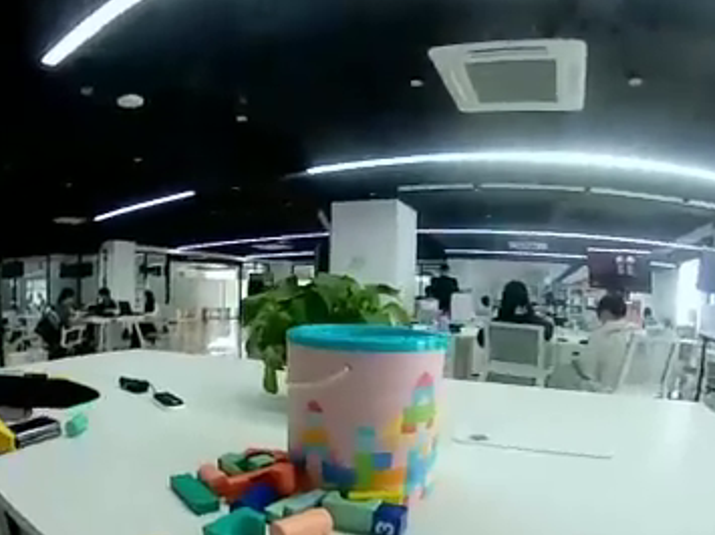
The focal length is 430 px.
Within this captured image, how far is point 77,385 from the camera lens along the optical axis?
27.6cm

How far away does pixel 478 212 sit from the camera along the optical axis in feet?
19.36

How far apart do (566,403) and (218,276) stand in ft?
16.90

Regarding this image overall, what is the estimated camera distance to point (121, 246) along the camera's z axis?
5.37m

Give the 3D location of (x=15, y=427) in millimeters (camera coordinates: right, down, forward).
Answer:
(-599, 248, 521)

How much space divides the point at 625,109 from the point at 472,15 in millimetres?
1634

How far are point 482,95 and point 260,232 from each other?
407.8 cm

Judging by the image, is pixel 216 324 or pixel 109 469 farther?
pixel 216 324

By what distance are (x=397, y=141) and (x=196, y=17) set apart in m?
2.40

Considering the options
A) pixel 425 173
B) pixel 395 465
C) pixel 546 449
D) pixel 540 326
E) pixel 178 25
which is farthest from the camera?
pixel 425 173

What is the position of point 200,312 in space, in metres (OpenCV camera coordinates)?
(-2.070, 0.555, 5.313)

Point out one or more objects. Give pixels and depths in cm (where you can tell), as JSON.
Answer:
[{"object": "pink bucket", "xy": [365, 411], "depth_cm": 42.9}, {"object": "white tabletop", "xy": [685, 531]}, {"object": "scattered coloured wooden toy blocks", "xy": [282, 511]}]

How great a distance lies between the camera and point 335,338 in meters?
0.45

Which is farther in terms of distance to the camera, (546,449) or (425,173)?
(425,173)

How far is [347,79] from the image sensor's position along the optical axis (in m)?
3.04

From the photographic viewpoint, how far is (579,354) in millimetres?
2807

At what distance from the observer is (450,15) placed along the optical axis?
2193mm

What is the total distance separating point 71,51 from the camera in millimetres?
2005
